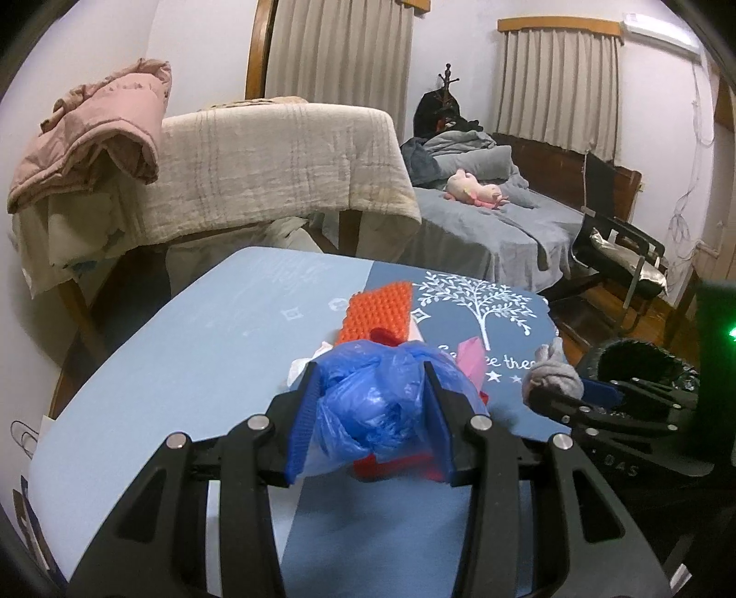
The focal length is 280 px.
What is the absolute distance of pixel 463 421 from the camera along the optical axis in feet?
0.258

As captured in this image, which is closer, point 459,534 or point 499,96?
point 459,534

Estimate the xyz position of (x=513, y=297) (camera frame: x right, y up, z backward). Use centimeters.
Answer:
(23.9, 0.8, -43.3)

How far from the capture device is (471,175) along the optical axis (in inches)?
49.38

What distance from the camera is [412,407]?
10.6cm

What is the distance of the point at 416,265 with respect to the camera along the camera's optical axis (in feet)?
3.835

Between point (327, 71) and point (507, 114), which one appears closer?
point (327, 71)

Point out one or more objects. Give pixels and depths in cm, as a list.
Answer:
- blanket-draped rack (275,166): 54.6 cm
- bed (497,221): 100.7 cm
- black chair (600,184): 102.3 cm
- crumpled blue plastic bag (368,400): 10.9 cm
- blue table (193,349): 27.9 cm
- orange bubble-wrap parcel (379,313): 26.0 cm

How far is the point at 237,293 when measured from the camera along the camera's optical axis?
38.3 centimetres

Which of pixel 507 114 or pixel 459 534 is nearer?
pixel 459 534

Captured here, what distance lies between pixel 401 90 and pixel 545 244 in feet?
7.920

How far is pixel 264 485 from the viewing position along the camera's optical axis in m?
0.059

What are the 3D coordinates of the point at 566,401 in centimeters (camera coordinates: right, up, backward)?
(12.2, -6.2, -13.8)

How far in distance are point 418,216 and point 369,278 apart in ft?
1.018

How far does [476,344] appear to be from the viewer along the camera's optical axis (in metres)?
0.275

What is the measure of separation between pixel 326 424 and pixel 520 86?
348.5cm

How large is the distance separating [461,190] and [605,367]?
1.113 meters

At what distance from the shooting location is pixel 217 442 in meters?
0.071
